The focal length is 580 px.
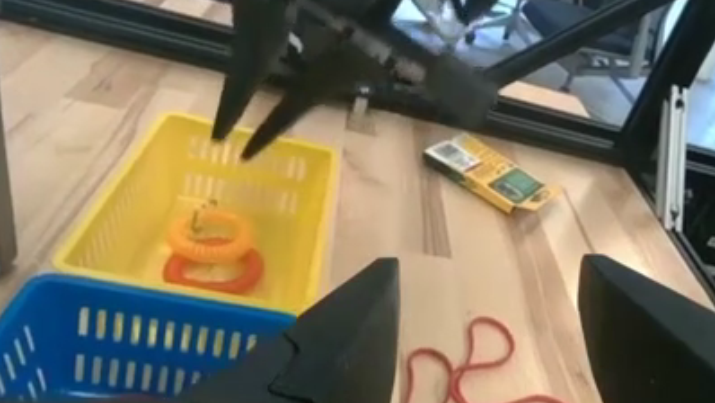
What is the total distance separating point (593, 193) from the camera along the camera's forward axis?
1.829ft

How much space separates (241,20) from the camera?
0.866 ft

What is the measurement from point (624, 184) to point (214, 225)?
433 millimetres

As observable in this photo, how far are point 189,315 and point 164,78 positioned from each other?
1.106 ft

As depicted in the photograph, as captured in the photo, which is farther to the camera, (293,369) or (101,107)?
(101,107)

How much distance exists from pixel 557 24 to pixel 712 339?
259.5cm

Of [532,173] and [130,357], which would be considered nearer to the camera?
[130,357]

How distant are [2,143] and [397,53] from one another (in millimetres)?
187

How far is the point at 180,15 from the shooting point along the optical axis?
2.043 ft

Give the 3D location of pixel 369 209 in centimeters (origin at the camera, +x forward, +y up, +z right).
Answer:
(45.4, -0.6, 1.0)

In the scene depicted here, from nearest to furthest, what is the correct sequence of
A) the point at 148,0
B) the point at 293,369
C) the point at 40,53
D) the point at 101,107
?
the point at 293,369
the point at 101,107
the point at 40,53
the point at 148,0

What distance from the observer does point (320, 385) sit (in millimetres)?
62

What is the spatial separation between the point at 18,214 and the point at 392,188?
25.3 centimetres

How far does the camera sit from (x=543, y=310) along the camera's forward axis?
39.9cm

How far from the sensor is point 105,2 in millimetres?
603

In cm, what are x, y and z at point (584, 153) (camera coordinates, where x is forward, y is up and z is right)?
(61.7, 5.3, 25.2)

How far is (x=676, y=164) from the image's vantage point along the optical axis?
552mm

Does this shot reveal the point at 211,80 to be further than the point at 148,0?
No

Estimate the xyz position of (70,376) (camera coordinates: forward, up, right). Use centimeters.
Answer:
(28.2, -7.8, -12.6)

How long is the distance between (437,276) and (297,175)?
11.8 centimetres

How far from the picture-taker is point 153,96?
51.7 cm

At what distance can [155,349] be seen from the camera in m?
0.28

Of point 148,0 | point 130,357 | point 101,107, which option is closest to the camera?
point 130,357
